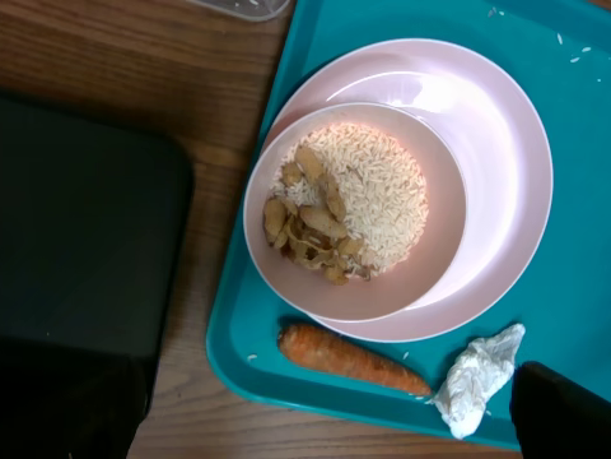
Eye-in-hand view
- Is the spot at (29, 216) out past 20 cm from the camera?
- yes
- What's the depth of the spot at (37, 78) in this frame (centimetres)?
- about 23.9 cm
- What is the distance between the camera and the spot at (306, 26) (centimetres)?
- about 22.9 cm
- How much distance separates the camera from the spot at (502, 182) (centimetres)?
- about 26.6 cm
